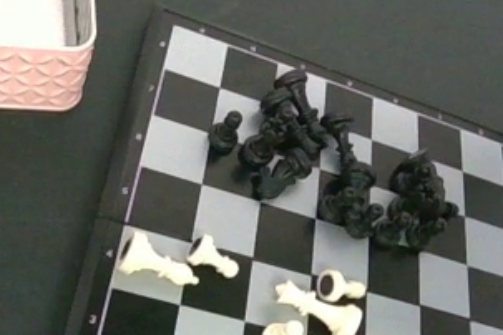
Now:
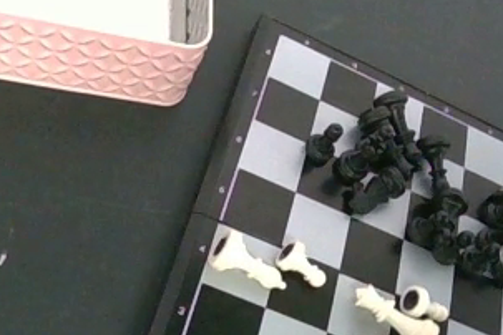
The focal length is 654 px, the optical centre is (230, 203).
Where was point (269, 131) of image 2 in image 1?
[170, 125]
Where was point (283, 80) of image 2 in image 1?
[180, 71]
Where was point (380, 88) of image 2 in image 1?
[281, 69]
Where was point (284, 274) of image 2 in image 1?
[195, 269]
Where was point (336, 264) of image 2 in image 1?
[248, 252]
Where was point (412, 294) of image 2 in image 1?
[328, 278]
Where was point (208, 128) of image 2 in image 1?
[108, 128]
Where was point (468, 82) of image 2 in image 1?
[372, 52]
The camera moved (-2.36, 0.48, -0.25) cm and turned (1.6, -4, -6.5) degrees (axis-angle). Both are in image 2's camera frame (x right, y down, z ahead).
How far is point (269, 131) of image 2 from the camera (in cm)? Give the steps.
Match in image 1: (170, 125)
Lens distortion: small
Without the rotation = (170, 125) rotated by (-1.6, 4, 6.5) degrees = (224, 140)
Shift in x = 224 - 269 = -45 px
Pixels from centre = 224 - 230 = -6 px
Depth = (focal length × move right - pixels from centre × move ahead) / shift = (654 × (-2.36) - (-6) × (-0.25)) / (-45) = (-1543.44 - 1.5) / (-45) = -1544.94 / (-45) = 34.3 cm
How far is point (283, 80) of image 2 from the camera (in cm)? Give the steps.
Match in image 1: (180, 71)
Lens distortion: small
Without the rotation = (180, 71) rotated by (-1.6, 4, 6.5) degrees = (240, 88)
Shift in x = 240 - 283 = -43 px
Pixels from centre = 240 - 230 = 10 px
Depth = (focal length × move right - pixels from centre × move ahead) / shift = (654 × (-2.36) - 10 × (-0.25)) / (-43) = (-1543.44 - (-2.5)) / (-43) = -1540.94 / (-43) = 35.8 cm
